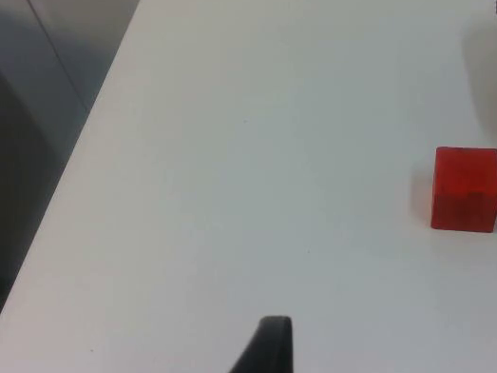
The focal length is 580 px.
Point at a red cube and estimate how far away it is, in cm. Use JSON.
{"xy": [467, 193], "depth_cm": 44.1}
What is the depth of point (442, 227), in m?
0.477
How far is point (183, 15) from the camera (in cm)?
71.8
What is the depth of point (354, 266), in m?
0.464
